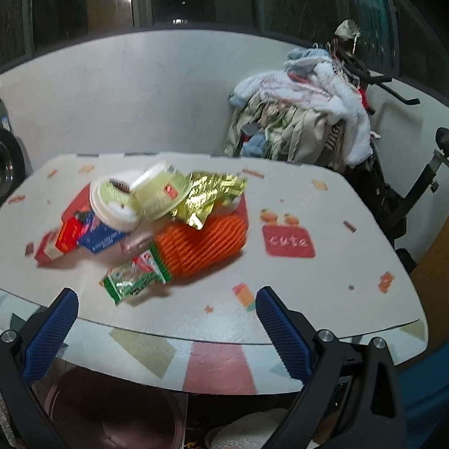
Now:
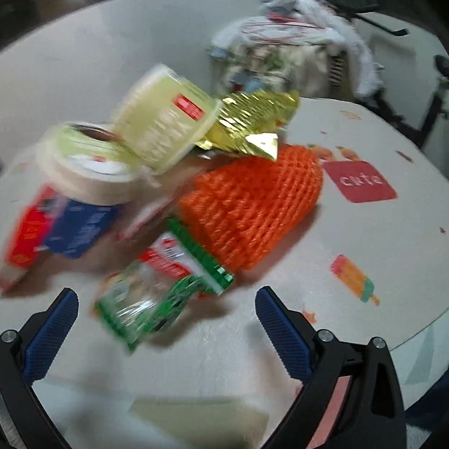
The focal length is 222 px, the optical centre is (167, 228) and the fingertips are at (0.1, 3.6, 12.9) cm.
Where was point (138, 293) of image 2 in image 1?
[127, 276]
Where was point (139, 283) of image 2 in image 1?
[129, 272]
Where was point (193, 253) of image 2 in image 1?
[157, 263]
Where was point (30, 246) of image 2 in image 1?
[72, 241]
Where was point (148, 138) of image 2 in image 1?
[148, 202]
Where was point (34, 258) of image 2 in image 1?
[73, 248]
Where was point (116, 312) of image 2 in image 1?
[115, 283]
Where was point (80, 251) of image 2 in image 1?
[101, 250]
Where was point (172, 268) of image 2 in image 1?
[146, 268]
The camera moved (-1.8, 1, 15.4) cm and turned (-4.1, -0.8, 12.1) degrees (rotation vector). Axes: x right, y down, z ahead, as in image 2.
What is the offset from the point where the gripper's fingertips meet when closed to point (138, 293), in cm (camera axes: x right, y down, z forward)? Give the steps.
Same point in image 1: (127, 276)
Lens distortion: small
Corrected for the turn = (127, 276) rotated by (4.1, 0.8, -12.1) degrees = (140, 266)
Parallax in y = 266 − 293 = -27 px
Pixels from centre = 266 − 228 = 38 px
Depth = (focal length × move down − pixels from centre × move ahead) / parallax = (222 × 1 − 38 × 15.4) / (-27) = (222 − 585.2) / (-27) = -363.2 / (-27) = 13.5 cm
Right of the camera ≈ -1.9 cm
Down from the camera ≈ 4.1 cm
Offset = (right, down, depth) − fingertips = (-1.9, 4.1, 13.5) − (0.1, 3.6, 12.9) = (-2.0, 0.5, 0.6) cm
Is that point where the fingertips would close? yes
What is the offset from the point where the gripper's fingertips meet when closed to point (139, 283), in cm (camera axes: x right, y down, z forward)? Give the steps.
Same point in image 1: (129, 272)
Lens distortion: small
Corrected for the turn = (129, 272) rotated by (4.1, 0.8, -12.1) degrees = (141, 262)
Parallax in y = 262 − 283 = -21 px
Pixels from centre = 262 − 228 = 34 px
Depth = (focal length × move down − pixels from centre × move ahead) / parallax = (222 × 1 − 34 × 15.4) / (-21) = (222 − 523.6) / (-21) = -301.6 / (-21) = 14.4 cm
Right of the camera ≈ -1.9 cm
Down from the camera ≈ 3.7 cm
Offset = (right, down, depth) − fingertips = (-1.9, 3.7, 14.4) − (0.1, 3.6, 12.9) = (-2.0, 0.1, 1.5) cm
Is that point where the fingertips would close? maybe
